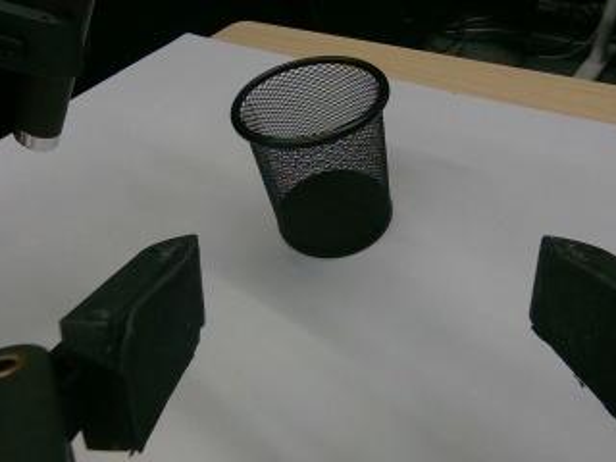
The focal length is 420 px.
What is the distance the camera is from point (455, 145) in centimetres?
32.9

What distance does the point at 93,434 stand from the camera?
68mm

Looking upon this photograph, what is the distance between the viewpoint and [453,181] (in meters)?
0.30

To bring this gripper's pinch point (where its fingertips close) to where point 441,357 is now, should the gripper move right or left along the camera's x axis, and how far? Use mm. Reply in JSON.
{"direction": "right", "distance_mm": 57}

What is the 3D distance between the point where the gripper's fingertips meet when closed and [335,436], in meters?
0.13

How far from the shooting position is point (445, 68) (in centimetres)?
44.8

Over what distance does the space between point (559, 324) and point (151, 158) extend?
0.38m

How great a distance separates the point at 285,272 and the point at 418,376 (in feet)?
0.35

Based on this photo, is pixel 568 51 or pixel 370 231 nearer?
pixel 370 231

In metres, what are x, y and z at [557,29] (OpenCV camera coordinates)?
(1.027, -0.829, 1.654)

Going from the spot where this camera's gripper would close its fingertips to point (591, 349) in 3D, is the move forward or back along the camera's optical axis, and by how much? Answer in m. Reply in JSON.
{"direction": "back", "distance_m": 0.037}

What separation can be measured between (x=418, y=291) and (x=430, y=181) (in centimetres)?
9.7

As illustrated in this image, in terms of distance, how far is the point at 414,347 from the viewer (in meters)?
0.23

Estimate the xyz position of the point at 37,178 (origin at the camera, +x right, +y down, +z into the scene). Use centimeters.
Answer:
(-25.5, -5.0, 40.7)

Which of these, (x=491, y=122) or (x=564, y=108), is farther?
(x=564, y=108)

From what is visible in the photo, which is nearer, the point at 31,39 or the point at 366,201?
the point at 31,39

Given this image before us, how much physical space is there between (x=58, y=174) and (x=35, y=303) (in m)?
0.15

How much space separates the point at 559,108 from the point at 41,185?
0.48m

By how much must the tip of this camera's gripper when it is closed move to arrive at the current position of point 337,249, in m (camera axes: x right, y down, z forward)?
(0.005, 0.006, 0.162)

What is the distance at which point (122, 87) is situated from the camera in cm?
50.5

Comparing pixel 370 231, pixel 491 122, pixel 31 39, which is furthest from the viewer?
pixel 491 122

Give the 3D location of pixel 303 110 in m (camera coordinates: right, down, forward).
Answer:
(-0.003, -0.081, 0.283)

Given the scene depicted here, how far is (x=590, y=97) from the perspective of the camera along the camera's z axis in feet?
1.22

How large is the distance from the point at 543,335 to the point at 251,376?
17.7 cm

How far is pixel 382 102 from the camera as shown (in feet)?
0.70

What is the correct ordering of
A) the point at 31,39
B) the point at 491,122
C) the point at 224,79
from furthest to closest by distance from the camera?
the point at 224,79
the point at 491,122
the point at 31,39

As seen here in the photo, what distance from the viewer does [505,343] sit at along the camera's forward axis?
0.22 meters
